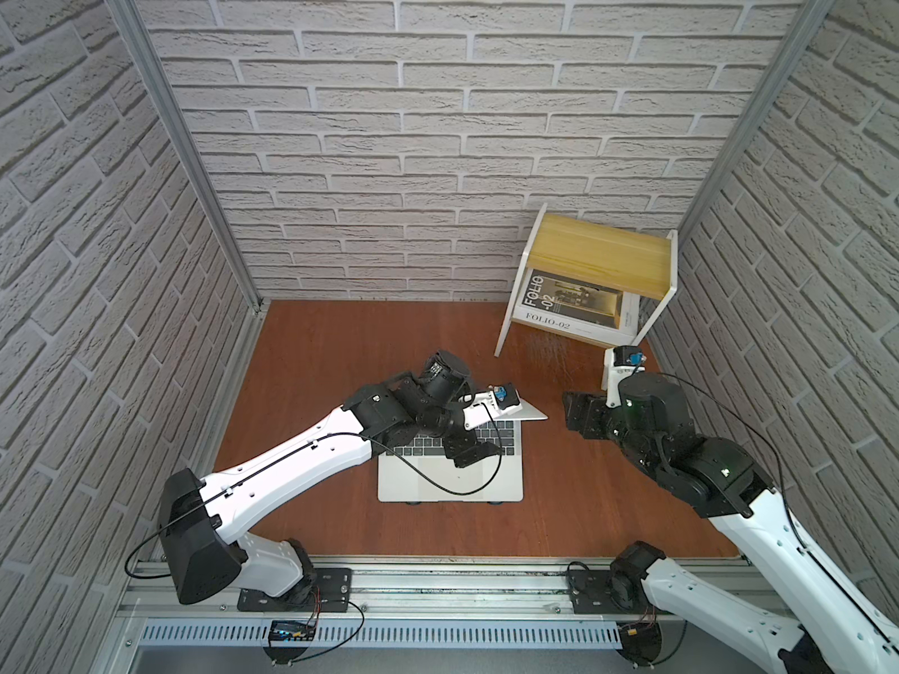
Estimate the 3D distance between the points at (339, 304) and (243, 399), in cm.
38.5
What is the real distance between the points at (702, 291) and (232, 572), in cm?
111.8
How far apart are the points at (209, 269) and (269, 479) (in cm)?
77.1
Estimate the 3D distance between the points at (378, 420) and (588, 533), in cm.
58.9
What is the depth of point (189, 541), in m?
0.39
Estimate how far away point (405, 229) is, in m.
1.07
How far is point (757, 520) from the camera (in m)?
0.42
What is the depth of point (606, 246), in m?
0.89
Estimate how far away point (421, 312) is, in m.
1.21
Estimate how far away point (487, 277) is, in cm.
119.4
